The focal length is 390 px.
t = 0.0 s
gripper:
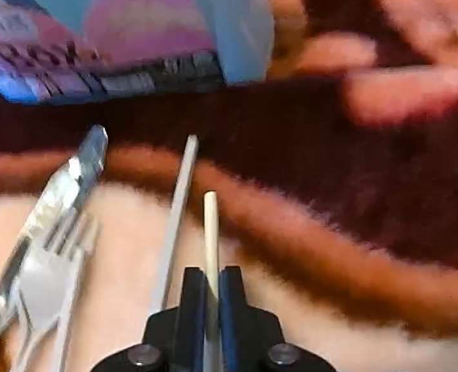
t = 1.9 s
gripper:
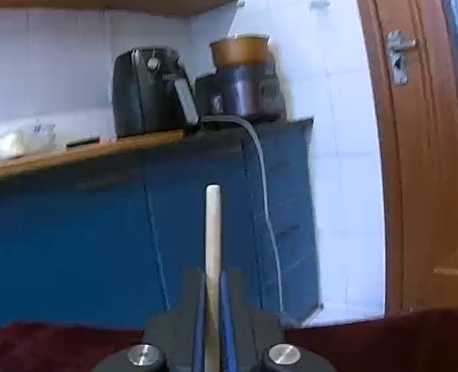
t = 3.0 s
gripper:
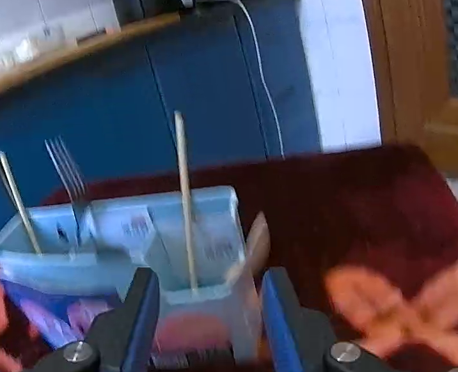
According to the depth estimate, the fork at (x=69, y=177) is 269 millimeters from the camera.
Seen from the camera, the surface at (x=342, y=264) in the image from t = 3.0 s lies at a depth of 328 millimeters.
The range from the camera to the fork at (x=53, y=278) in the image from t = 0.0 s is 147 millimeters.
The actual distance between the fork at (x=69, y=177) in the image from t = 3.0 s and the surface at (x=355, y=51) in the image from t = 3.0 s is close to 1378 millimeters.
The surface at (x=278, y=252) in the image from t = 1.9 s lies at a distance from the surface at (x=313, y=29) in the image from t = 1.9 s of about 808 millimeters.
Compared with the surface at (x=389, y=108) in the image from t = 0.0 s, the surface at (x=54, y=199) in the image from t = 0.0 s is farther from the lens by 27 millimeters.
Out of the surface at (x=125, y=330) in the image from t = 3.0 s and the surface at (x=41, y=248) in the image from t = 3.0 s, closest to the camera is the surface at (x=125, y=330) in the image from t = 3.0 s.
